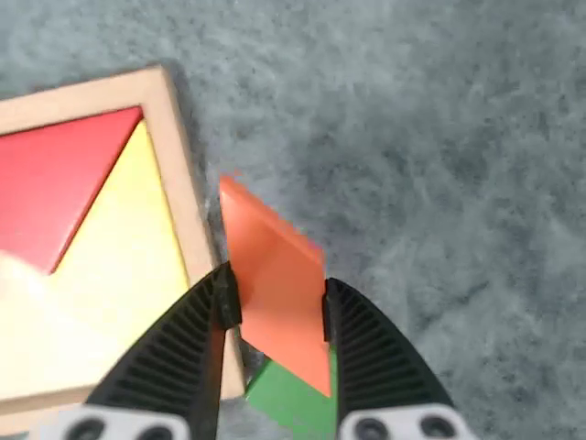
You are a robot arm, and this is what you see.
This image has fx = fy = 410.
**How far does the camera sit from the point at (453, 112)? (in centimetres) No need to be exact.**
14 cm

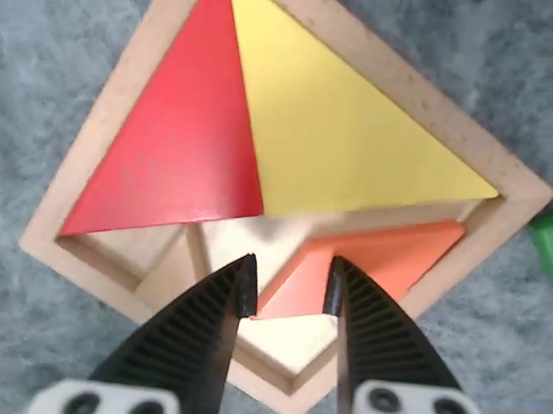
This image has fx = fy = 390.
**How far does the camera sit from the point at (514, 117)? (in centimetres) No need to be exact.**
10 cm

